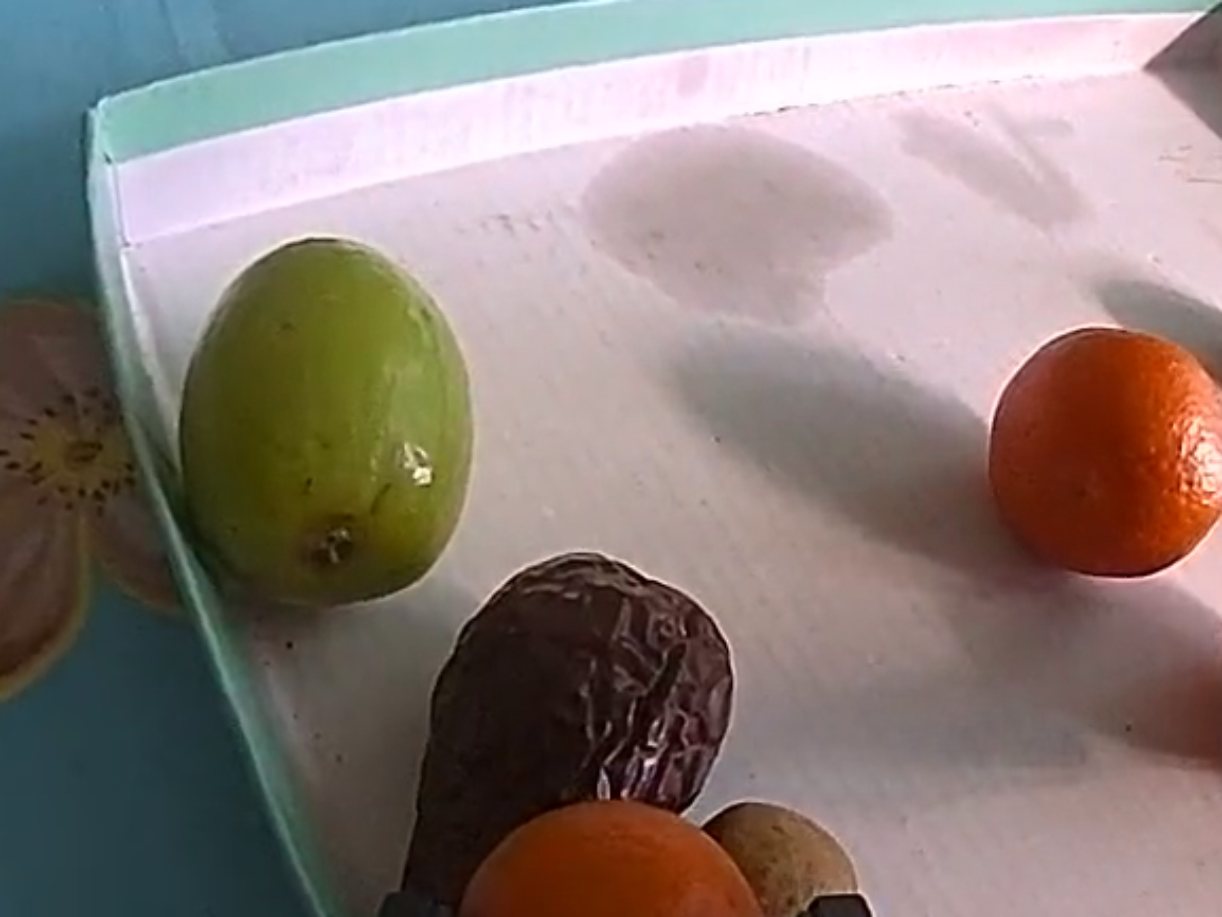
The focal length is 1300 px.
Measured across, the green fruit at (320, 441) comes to 1.4 inches.
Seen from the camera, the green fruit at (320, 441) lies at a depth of 5.9 inches.
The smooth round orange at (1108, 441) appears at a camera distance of 7.1 inches.
